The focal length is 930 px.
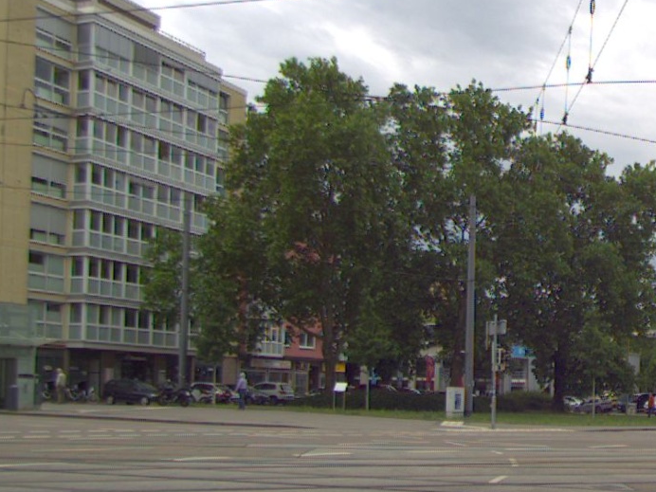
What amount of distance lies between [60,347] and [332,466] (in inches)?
1934

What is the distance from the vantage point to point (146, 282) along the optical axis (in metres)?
55.9

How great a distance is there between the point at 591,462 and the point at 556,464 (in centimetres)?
73

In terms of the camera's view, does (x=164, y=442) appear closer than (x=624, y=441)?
Yes

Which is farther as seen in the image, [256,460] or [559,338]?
[559,338]

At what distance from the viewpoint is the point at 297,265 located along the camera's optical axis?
5482 centimetres

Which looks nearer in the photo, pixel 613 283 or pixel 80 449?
pixel 80 449

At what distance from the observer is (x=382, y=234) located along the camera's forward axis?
53024 mm

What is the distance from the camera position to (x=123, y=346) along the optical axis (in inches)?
2567

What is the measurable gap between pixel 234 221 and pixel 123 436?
113 ft

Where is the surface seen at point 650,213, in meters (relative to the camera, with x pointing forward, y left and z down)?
(65.10, -23.04, -2.55)

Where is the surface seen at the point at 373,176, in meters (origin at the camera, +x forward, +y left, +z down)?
(53.23, -2.60, -3.66)

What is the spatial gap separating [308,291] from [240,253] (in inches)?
173

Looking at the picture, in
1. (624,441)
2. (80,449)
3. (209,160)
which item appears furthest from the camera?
(209,160)

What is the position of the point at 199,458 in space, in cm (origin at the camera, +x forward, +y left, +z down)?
(1603, 208, 337)

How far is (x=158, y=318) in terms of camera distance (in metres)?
66.1

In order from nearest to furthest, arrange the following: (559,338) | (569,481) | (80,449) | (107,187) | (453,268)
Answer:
(569,481) < (80,449) < (453,268) < (559,338) < (107,187)

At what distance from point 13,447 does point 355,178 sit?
35851 mm

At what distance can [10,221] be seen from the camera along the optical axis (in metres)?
59.0

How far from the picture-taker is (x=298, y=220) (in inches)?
2260

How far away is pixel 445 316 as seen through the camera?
6124cm

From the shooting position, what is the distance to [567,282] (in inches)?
2400

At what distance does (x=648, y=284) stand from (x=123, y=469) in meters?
51.5
